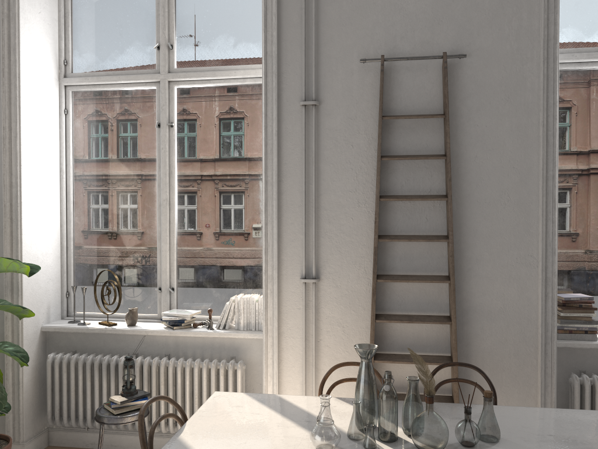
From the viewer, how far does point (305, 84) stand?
11.1ft

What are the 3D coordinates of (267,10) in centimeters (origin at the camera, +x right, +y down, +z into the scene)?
(-21, -145, 345)

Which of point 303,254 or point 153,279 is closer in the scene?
point 303,254

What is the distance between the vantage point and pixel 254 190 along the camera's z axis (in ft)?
13.2

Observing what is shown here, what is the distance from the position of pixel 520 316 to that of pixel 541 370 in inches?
13.7

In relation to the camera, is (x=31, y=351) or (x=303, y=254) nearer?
(x=303, y=254)

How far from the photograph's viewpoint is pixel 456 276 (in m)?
3.30

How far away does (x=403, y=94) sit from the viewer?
3.33 m

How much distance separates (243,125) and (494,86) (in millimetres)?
1831

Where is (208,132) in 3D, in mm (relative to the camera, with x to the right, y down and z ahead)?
(-711, -756, 4057)

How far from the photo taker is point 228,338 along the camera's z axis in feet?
12.5

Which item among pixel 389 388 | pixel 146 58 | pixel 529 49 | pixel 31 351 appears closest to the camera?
pixel 389 388

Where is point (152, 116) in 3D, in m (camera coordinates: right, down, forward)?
(-1.17, -0.90, 4.12)

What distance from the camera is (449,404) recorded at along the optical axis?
273cm

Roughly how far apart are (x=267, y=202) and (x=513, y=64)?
1.78 meters

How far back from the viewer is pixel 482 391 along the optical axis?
9.60ft

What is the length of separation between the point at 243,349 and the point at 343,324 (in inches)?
33.1

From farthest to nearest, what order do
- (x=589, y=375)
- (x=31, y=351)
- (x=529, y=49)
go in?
(x=31, y=351)
(x=589, y=375)
(x=529, y=49)

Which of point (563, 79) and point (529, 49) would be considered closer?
point (529, 49)

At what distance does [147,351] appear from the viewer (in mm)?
3913

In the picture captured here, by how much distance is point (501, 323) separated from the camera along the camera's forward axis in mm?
3266

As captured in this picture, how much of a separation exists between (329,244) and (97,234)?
200 cm

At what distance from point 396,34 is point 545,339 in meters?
2.14
